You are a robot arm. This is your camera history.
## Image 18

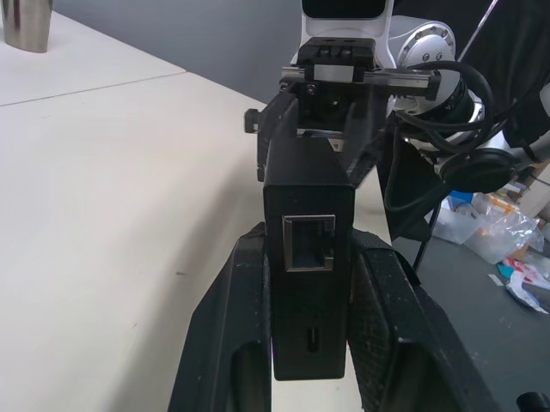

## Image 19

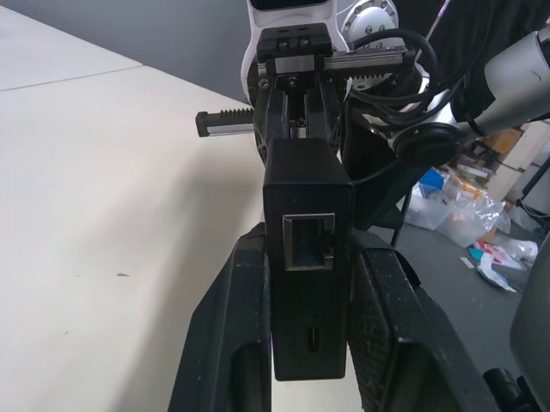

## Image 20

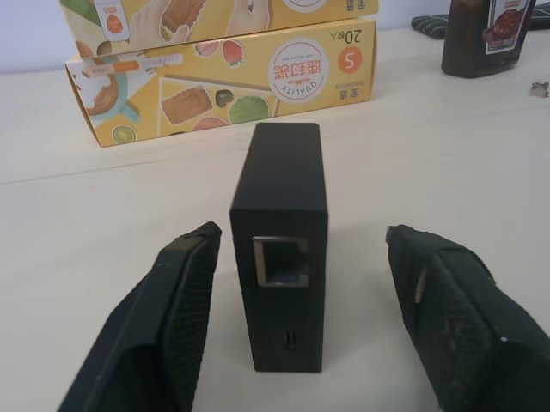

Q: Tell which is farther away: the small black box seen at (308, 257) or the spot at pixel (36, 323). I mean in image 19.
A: That would be the spot at pixel (36, 323).
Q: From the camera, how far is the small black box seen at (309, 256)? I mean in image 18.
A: I'd estimate 3.1 inches.
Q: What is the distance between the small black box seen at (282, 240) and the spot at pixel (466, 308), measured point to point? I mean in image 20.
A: approx 1.5 inches
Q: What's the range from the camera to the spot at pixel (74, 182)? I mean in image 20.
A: Its depth is about 8.5 inches.
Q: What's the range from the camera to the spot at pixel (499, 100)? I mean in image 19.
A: The spot at pixel (499, 100) sits about 11.9 inches away.
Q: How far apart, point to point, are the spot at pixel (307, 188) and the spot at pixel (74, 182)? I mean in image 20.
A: Estimated: 7.6 inches.
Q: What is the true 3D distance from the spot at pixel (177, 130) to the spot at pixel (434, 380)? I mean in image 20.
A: Approximately 9.2 inches.
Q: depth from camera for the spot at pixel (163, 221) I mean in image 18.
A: Maybe 9.6 inches.
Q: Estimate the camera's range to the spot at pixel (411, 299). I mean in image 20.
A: Approximately 3.4 inches.
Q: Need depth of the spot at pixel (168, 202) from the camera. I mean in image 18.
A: 10.4 inches from the camera.
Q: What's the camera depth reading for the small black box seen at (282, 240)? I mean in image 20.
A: The depth is 3.1 inches.
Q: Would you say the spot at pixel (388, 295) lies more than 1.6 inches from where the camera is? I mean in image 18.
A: yes
